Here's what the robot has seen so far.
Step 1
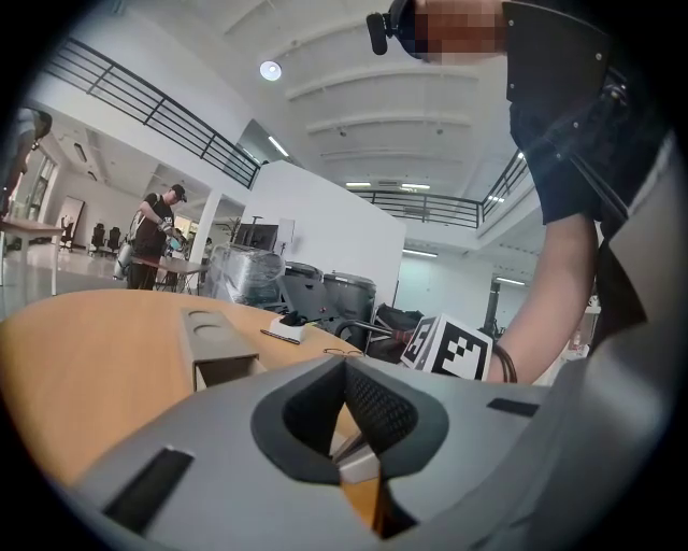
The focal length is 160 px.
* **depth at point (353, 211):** 9ft.
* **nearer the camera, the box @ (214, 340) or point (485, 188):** The box @ (214, 340).
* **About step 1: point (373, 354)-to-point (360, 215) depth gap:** 4ft.
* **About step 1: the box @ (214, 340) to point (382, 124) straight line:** 21ft.
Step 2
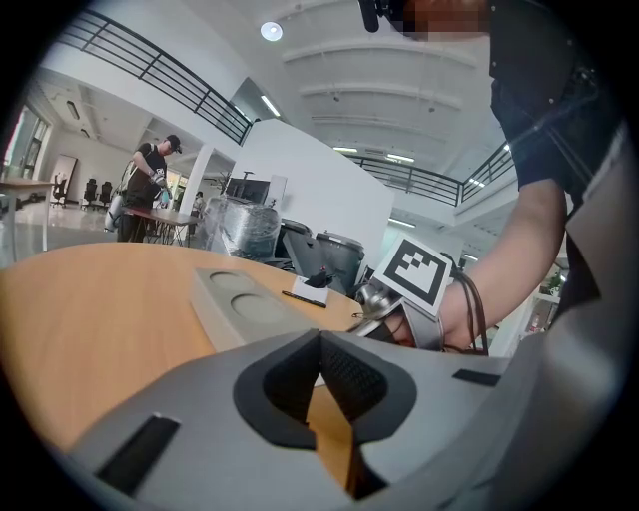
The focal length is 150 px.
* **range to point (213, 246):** 4ft.
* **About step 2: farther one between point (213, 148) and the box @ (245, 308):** Point (213, 148).
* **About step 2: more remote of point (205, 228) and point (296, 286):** Point (205, 228).
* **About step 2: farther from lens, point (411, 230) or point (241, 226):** Point (411, 230).
